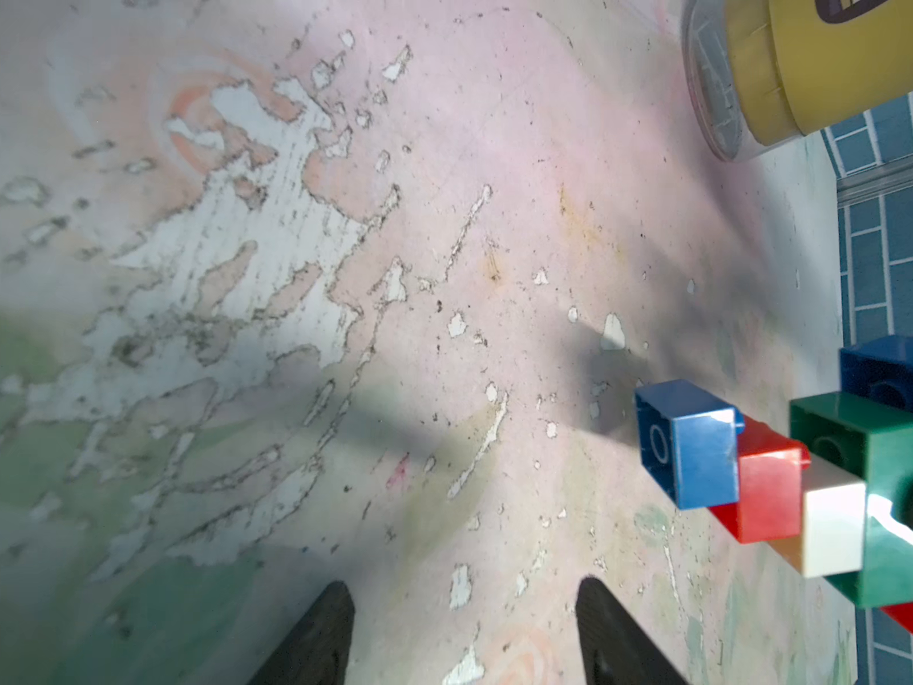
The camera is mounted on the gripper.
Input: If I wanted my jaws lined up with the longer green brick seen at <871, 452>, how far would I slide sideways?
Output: 119 mm right
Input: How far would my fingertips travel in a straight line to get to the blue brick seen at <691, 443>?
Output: 72 mm
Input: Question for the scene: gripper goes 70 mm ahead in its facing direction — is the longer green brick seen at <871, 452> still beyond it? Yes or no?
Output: no
